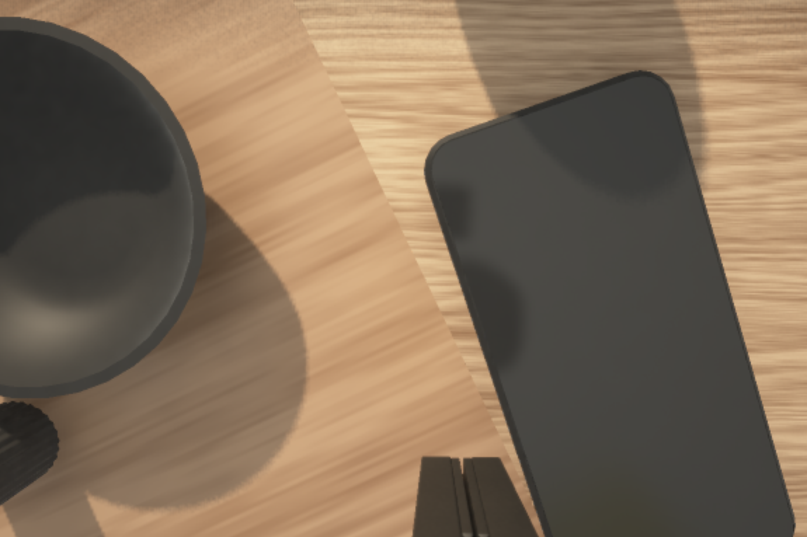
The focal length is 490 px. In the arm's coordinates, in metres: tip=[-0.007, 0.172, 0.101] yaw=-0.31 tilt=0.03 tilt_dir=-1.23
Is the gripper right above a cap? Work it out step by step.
Cap: at (2, 456)
Where the gripper would land: (446, 420)
Offset right in the picture ~ -0.119 m
Offset up in the picture ~ -0.002 m
Picture right, in the arm's axes = (cos(yaw), sin(yaw)) = (cos(-0.31), sin(-0.31)) = (0.952, -0.305)
Picture up, in the arm's axes = (-sin(yaw), cos(yaw)) = (0.305, 0.952)
Move = offset right * picture right + offset up * picture up = -0.119 * (0.952, -0.305) + (-0.002) * (0.305, 0.952) = (-0.114, 0.034) m
Goal = tip + move = (-0.007, 0.172) + (-0.114, 0.034) = (-0.121, 0.206) m
Length of the move = sqrt((-0.114)**2 + 0.034**2) = 0.119 m
Lined up (within 0.02 m)? 0.119 >= 0.02, so no
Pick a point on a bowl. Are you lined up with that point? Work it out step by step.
Bowl: at (66, 211)
Where the gripper would land: (446, 420)
Offset right in the picture ~ -0.108 m
Offset up in the picture ~ 0.062 m
Picture right, in the arm's axes = (cos(yaw), sin(yaw)) = (cos(-0.31), sin(-0.31)) = (0.952, -0.305)
Picture up, in the arm's axes = (-sin(yaw), cos(yaw)) = (0.305, 0.952)
Move = offset right * picture right + offset up * picture up = -0.108 * (0.952, -0.305) + 0.062 * (0.305, 0.952) = (-0.084, 0.092) m
Goal = tip + move = (-0.007, 0.172) + (-0.084, 0.092) = (-0.091, 0.264) m
Length of the move = sqrt((-0.084)**2 + 0.092**2) = 0.125 m
Lined up (within 0.02 m)? 0.125 >= 0.02, so no
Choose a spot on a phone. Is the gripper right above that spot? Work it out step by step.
Phone: at (612, 332)
Where the gripper would land: (446, 420)
Offset right in the picture ~ 0.045 m
Offset up in the picture ~ 0.029 m
Picture right, in the arm's axes = (cos(yaw), sin(yaw)) = (cos(-0.31), sin(-0.31)) = (0.952, -0.305)
Picture up, in the arm's axes = (-sin(yaw), cos(yaw)) = (0.305, 0.952)
Move = offset right * picture right + offset up * picture up = 0.045 * (0.952, -0.305) + 0.029 * (0.305, 0.952) = (0.052, 0.014) m
Goal = tip + move = (-0.007, 0.172) + (0.052, 0.014) = (0.045, 0.186) m
Length of the move = sqrt(0.052**2 + 0.014**2) = 0.054 m
Lined up (within 0.02 m)? 0.054 >= 0.02, so no
